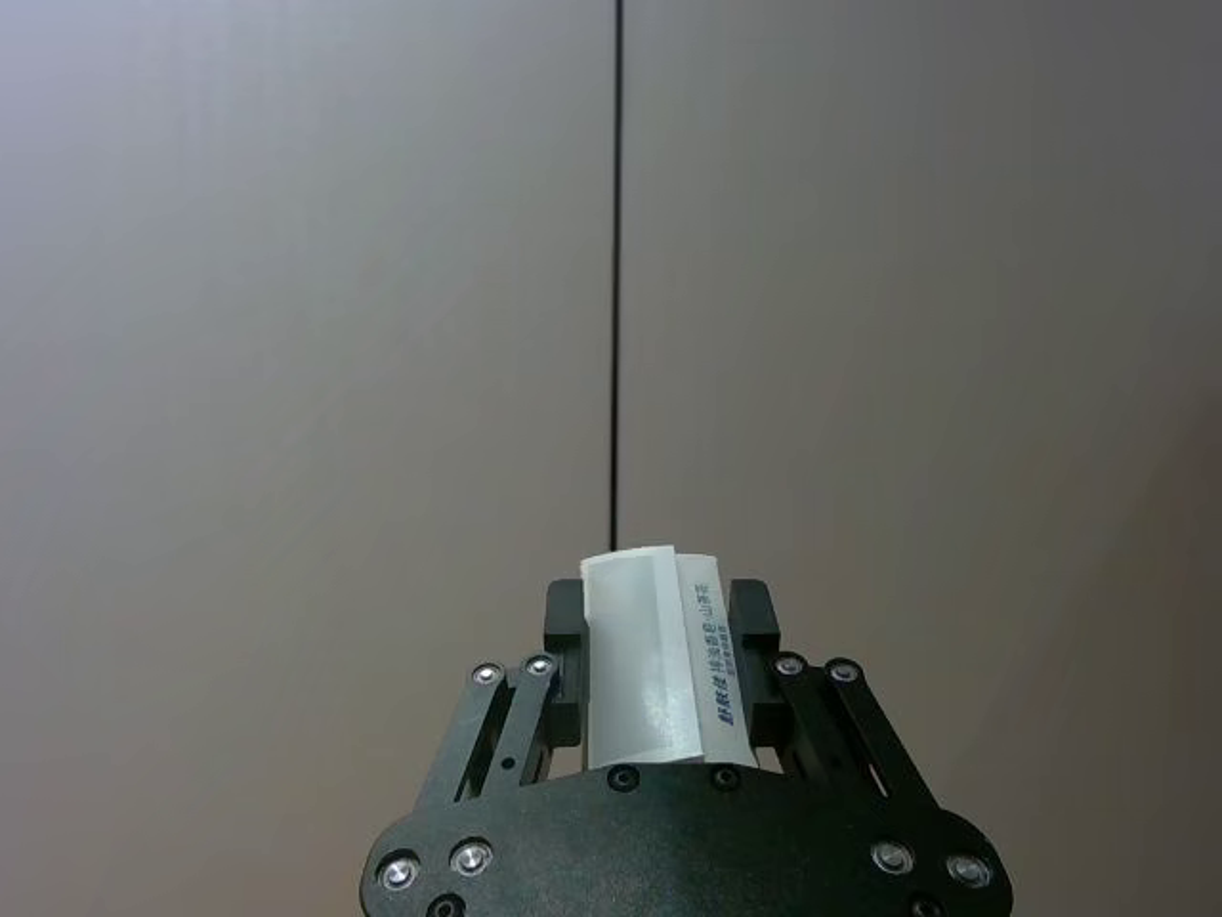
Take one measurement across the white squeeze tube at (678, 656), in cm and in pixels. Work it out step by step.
Real size ≈ 3.0 cm
Endpoints: (591, 659), (733, 655)
Size in the image = √((733 − 591)² + (659 − 655)²) = 142 px
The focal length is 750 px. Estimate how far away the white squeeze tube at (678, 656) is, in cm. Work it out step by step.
Depth = focal length × real size / size in the image = 750 × 3.0 / 142 = 15.8 cm
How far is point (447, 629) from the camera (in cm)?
34.8
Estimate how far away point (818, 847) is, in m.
0.11
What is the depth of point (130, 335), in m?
0.31
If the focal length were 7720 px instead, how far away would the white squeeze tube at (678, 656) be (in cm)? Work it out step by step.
Depth = focal length × real size / size in the image = 7720 × 3.0 / 142 = 163.1 cm
